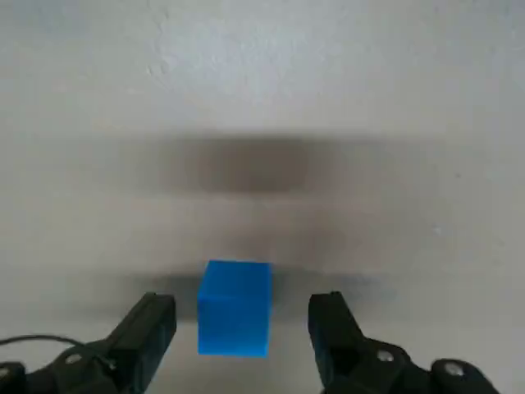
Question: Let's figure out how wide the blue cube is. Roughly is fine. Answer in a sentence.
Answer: The span of the blue cube from edge to edge is 3 cm.

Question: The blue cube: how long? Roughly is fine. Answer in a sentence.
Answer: Taking its longest dimension, the blue cube measures about 5 cm.

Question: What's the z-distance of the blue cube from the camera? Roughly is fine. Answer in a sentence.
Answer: The distance between the camera and the blue cube comes out to 14 cm.

